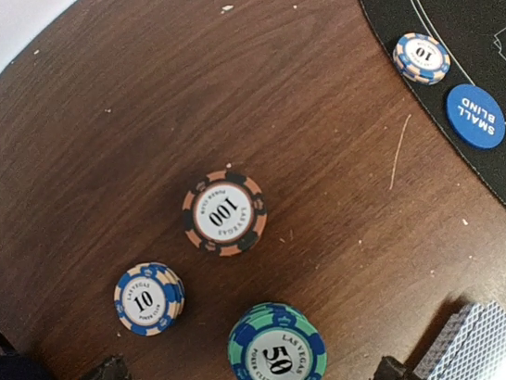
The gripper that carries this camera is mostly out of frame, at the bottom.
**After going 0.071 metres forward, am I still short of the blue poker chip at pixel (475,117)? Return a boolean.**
true

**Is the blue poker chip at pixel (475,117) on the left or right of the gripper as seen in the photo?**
right

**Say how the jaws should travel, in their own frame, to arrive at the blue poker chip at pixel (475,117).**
right: 0.152 metres; up: 0.080 metres; forward: 0.115 metres

